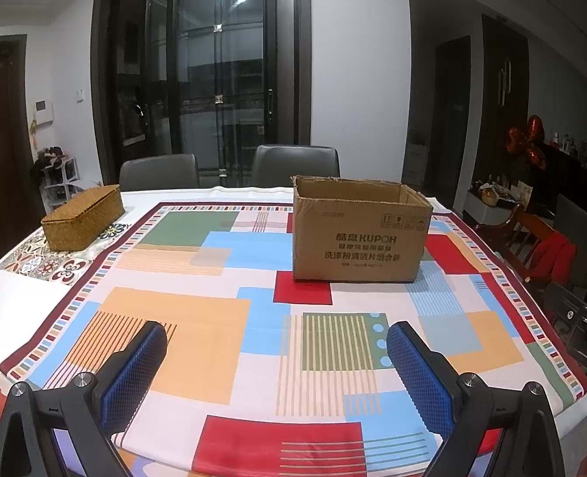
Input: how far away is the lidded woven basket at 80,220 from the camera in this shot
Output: About 521mm
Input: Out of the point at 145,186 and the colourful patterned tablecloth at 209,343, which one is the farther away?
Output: The point at 145,186
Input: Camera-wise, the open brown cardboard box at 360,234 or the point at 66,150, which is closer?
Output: The open brown cardboard box at 360,234
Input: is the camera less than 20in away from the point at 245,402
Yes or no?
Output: Yes
